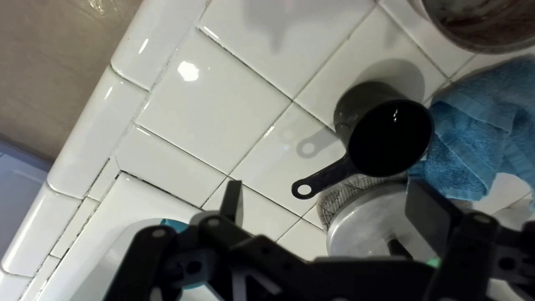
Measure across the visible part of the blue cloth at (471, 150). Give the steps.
True span ≈ 11.8 cm
Opposite edges: (471, 77), (471, 200)
Apparent span = 200 - 77 = 123 px
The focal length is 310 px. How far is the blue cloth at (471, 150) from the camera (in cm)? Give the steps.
Depth = focal length * true span / apparent span = 310 * 11.8 / 123 = 29.7 cm
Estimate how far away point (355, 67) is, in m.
0.288
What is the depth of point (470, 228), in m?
0.108
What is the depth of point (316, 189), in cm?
28.9
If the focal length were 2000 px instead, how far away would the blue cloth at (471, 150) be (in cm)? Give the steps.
Depth = focal length * true span / apparent span = 2000 * 11.8 / 123 = 191.9 cm
